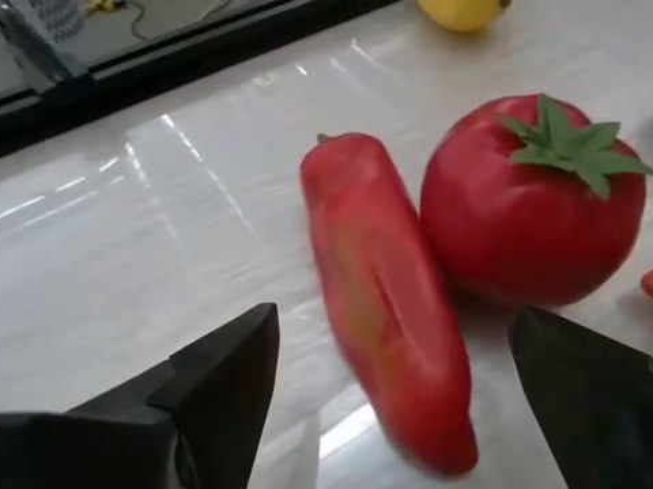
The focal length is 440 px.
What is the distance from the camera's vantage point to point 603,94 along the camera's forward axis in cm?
22.5

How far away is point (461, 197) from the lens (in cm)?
13.1

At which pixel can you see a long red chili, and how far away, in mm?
[384, 299], 138 mm

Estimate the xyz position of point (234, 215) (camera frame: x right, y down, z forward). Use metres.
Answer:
(-0.041, -0.013, 0.200)

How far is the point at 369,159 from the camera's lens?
16.5cm

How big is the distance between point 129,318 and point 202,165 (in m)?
0.081

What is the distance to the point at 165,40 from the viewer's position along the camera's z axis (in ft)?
0.791

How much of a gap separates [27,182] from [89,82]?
57 millimetres

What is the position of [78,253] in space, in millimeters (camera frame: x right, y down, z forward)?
(-106, 4, 195)

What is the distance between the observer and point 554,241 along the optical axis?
11.7 centimetres

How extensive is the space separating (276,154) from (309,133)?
0.020m

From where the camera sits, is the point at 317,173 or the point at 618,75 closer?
the point at 317,173

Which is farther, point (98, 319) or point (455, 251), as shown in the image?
point (98, 319)

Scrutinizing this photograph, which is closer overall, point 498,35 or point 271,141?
point 271,141

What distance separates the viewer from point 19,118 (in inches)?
8.69

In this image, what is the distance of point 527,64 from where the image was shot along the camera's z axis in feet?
0.793

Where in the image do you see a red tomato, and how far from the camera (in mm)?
(533, 197), 118 mm

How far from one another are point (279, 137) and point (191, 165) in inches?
1.77

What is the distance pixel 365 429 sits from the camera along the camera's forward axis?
0.479 ft
